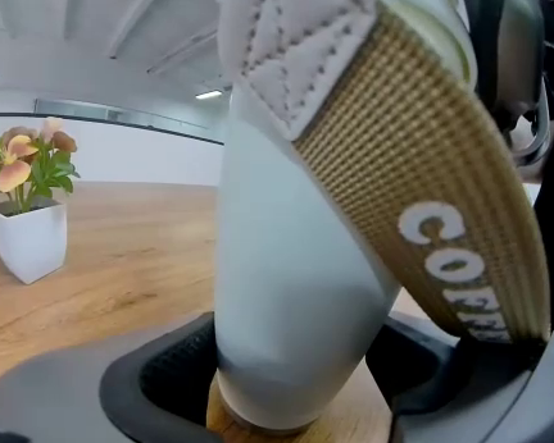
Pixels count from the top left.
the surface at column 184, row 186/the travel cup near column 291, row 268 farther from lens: The surface at column 184, row 186
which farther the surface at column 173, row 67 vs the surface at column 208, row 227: The surface at column 173, row 67
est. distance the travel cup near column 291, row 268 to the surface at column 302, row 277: 0.005 meters
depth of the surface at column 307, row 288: 0.071 meters
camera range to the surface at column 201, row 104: 4.215 meters
